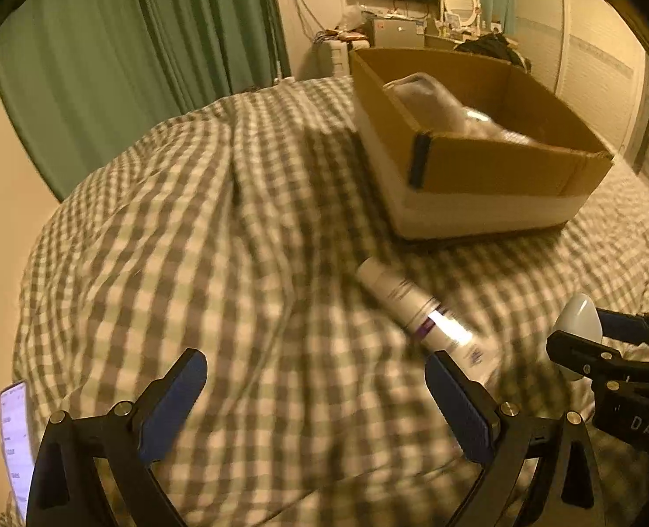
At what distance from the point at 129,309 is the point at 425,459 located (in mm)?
186

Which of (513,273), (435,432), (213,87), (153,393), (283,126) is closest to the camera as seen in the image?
(153,393)

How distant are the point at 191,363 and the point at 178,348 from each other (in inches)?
1.07

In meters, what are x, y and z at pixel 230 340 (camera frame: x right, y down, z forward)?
(-0.048, 0.039, 0.128)

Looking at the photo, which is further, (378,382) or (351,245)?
(351,245)

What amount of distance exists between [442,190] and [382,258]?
7.4 centimetres

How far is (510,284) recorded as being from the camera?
0.177 meters

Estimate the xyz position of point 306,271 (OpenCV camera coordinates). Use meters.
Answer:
(-0.013, 0.006, 0.190)

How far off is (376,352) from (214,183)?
17.2cm

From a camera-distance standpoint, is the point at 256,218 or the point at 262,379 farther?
the point at 256,218

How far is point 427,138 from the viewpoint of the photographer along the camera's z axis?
12.0 centimetres

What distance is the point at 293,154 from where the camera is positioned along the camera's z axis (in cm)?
23.7

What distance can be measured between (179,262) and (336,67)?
5.935 feet

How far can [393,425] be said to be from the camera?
0.452 ft

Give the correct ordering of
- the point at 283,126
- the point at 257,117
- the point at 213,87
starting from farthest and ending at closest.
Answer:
the point at 213,87
the point at 257,117
the point at 283,126

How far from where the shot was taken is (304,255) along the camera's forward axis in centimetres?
19.7

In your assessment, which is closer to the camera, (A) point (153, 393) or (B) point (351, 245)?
(A) point (153, 393)

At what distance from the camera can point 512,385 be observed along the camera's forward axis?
0.456 ft

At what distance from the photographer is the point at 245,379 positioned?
12.9 cm

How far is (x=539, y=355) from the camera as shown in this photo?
14.5cm

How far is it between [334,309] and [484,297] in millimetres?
114

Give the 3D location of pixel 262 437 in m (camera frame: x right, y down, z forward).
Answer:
(-0.036, 0.103, 0.133)

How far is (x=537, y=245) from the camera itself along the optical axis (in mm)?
197
